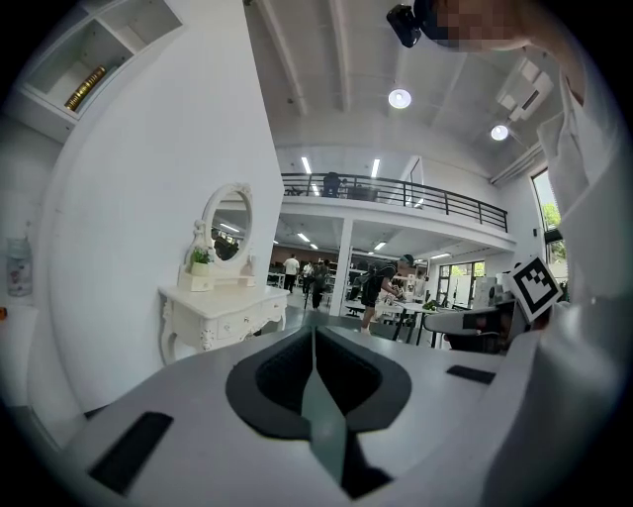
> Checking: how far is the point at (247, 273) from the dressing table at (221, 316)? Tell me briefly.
Approximately 0.71 m.
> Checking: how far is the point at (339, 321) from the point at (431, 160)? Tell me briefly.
Approximately 5.39 m.
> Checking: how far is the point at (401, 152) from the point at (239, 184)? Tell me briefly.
Approximately 4.95 m.
